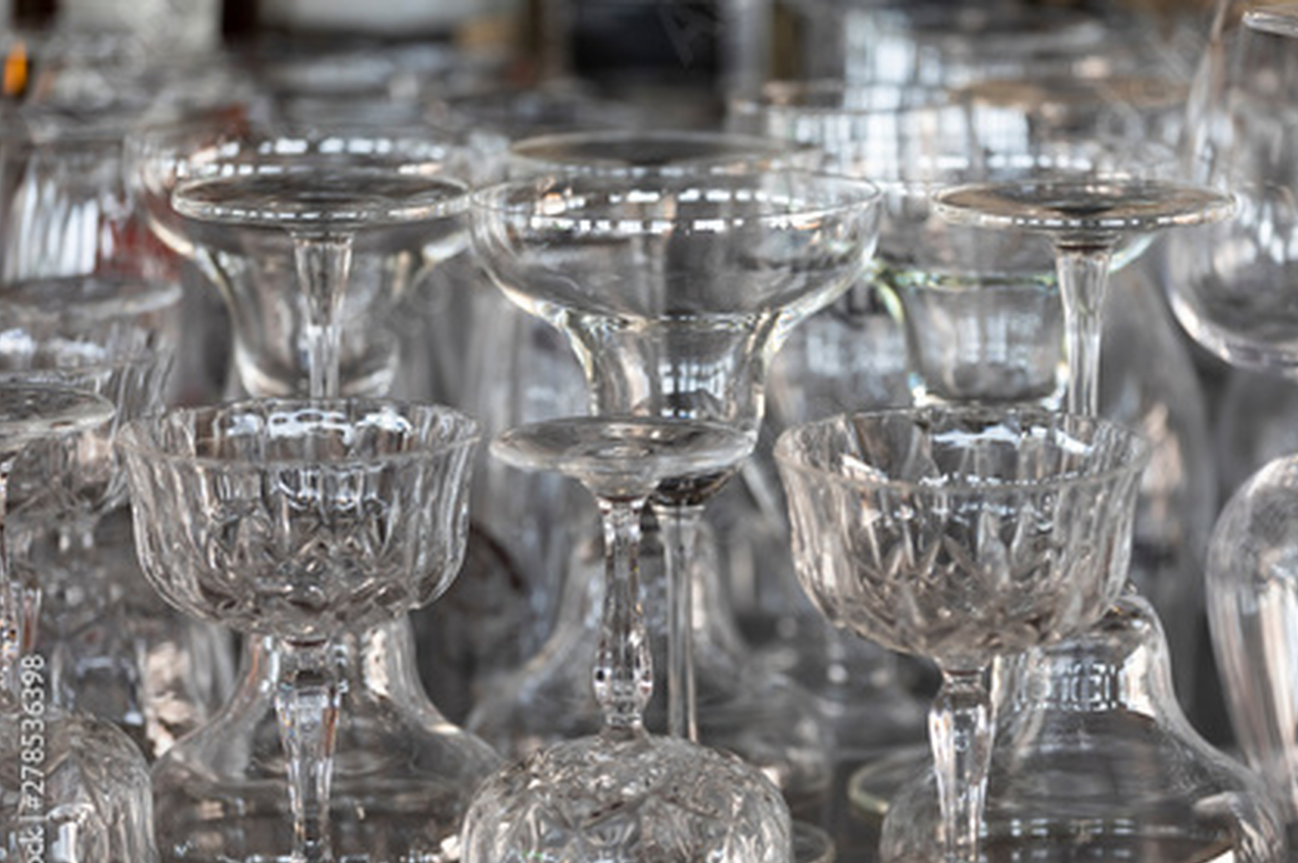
**How long does the clear glass rim seen at column 672, row 181 measure from end to end, in meters? Tell me briefly.**
Roughly 0.11 m.

**Estimate the distance from the camera to the clear glass rim seen at column 672, row 181. Use meters. Use a full sentence.**
The clear glass rim seen at column 672, row 181 sits about 1.38 m away.

**distance the tall wine glass seen at column 964, row 600 and the clear glass rim seen at column 672, row 181
Use meters. Tell me briefly.**
Looks like 0.24 m.

